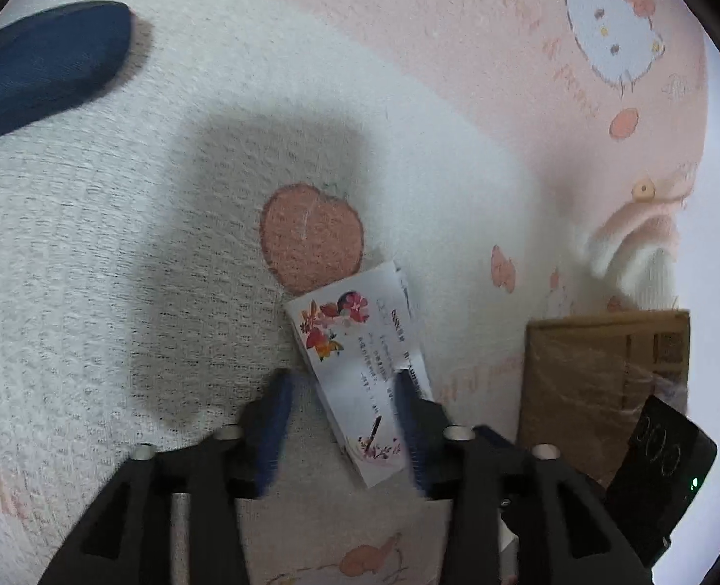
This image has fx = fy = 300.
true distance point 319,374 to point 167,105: 12.9cm
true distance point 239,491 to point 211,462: 1.0cm
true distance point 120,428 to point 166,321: 4.4cm
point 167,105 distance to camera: 8.3cm
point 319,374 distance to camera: 12.0cm
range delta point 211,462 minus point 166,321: -2.7cm
